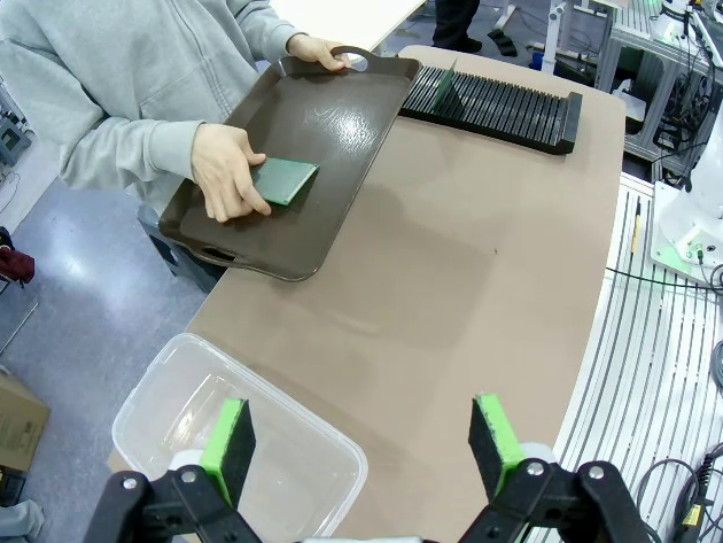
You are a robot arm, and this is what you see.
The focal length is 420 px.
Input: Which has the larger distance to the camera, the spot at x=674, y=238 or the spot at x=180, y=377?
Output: The spot at x=674, y=238
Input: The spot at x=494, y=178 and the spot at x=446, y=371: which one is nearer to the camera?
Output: The spot at x=446, y=371
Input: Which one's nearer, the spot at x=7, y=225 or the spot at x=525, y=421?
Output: The spot at x=525, y=421
